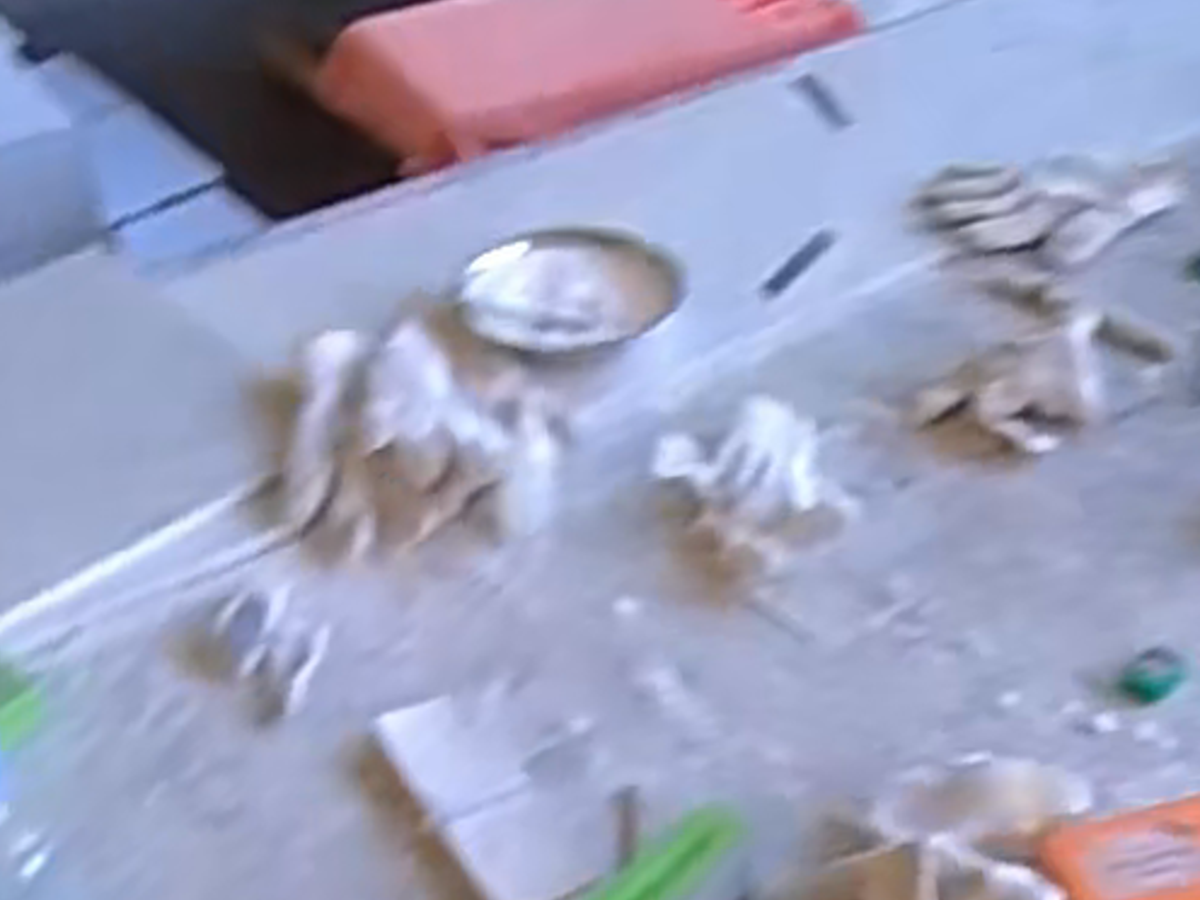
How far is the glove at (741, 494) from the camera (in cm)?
107.4
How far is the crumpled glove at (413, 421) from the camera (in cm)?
109.4
